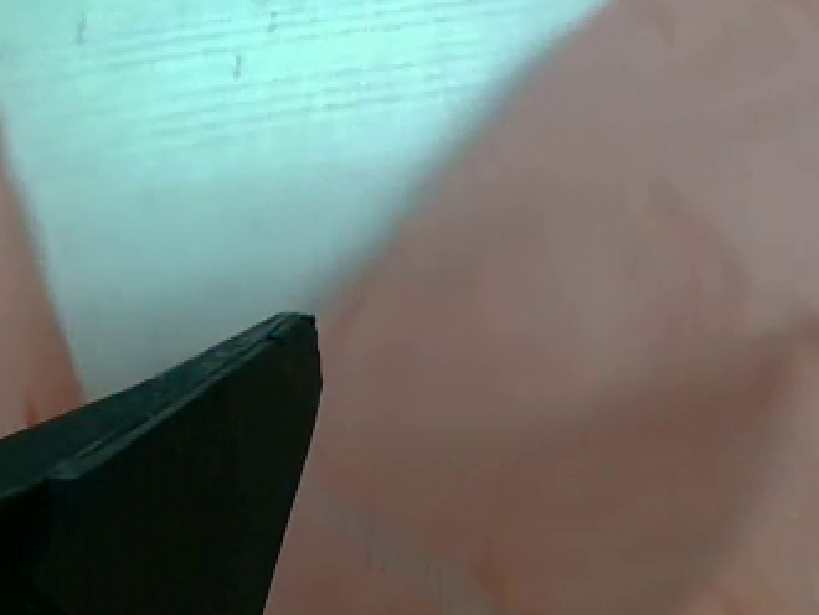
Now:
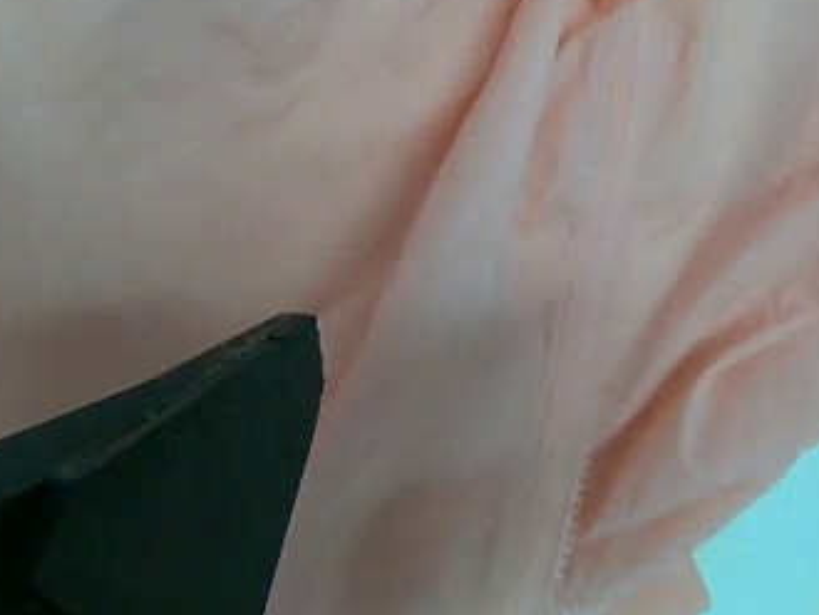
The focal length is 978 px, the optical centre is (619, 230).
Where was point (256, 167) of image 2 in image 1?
out of view
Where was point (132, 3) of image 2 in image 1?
hidden
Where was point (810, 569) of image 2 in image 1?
out of view
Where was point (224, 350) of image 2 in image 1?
on the gripper
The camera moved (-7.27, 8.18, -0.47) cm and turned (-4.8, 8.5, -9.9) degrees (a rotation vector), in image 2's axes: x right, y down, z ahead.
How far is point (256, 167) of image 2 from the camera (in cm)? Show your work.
Same point in image 1: out of view, so can't triangulate
Depth by eye ≈ 23.5 cm
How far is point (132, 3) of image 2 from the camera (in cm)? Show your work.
Same point in image 1: hidden, so can't triangulate
Depth by eye ≈ 21.7 cm
